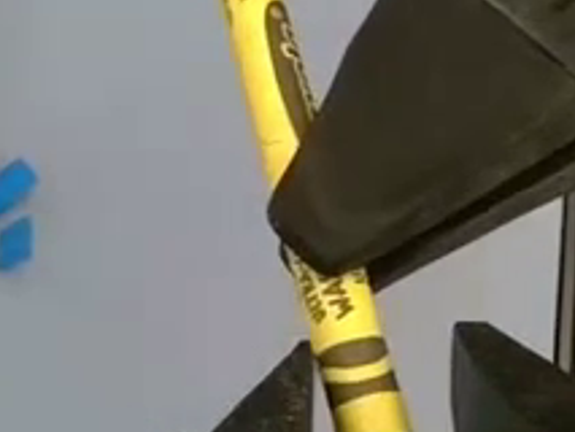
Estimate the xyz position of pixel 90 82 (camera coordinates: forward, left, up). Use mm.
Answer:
(312, 71, 48)

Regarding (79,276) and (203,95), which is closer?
(79,276)

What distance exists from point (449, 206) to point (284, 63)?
0.030 m

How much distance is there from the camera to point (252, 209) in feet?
1.092

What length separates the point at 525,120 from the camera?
99mm

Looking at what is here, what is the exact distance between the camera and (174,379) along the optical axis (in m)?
0.288

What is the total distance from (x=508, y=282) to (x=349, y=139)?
31.5cm

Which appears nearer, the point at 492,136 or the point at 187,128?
the point at 492,136

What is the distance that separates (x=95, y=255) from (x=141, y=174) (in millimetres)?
37

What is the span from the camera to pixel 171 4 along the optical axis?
0.348 meters

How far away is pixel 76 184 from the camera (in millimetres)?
294

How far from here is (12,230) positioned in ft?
0.863

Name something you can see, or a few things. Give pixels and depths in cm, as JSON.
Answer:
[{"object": "yellow crayon", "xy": [354, 357], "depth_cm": 10.1}]

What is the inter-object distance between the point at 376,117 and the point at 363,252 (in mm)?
16

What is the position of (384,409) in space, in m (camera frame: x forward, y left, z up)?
(0.100, -0.011, -0.022)

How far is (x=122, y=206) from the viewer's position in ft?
0.988

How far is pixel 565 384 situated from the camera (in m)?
0.085

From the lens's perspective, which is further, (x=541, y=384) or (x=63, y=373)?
(x=63, y=373)
